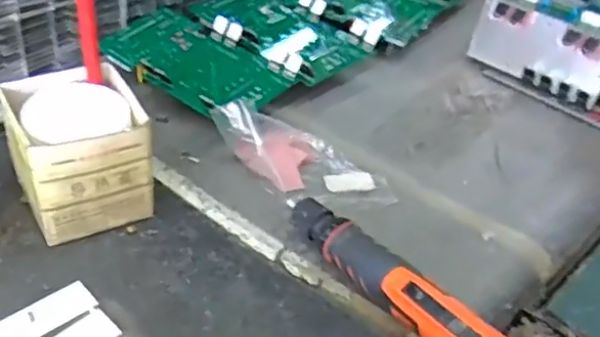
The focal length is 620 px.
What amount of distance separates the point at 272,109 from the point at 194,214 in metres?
0.22

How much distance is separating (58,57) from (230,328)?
479 millimetres

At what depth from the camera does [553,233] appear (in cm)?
67.6

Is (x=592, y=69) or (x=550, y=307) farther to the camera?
(x=592, y=69)

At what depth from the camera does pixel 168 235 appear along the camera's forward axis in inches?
22.70

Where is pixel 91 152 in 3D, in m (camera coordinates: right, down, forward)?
(-0.176, -0.014, 0.511)

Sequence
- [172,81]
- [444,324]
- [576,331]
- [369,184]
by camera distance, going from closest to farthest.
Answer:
[444,324], [576,331], [369,184], [172,81]

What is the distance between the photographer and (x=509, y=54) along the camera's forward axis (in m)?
0.93

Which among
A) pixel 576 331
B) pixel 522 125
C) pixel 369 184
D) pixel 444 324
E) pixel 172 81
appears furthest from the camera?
pixel 522 125

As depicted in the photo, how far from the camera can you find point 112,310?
15.80 inches

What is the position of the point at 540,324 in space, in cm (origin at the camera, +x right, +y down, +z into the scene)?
(20.5, 13.8, 57.6)

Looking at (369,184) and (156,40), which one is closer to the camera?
(369,184)

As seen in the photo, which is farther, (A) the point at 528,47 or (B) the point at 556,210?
(A) the point at 528,47

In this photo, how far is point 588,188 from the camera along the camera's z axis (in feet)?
2.52

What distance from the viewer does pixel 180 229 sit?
23.00 inches

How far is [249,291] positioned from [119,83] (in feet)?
0.75

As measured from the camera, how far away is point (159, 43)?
0.81 meters

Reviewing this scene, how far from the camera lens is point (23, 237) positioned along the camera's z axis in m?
0.54

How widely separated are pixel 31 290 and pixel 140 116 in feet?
0.59

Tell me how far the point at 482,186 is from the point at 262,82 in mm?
277

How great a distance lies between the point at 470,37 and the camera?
3.274 ft

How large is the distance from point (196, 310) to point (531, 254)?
12.92 inches

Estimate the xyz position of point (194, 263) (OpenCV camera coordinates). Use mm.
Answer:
(-96, 86, 550)
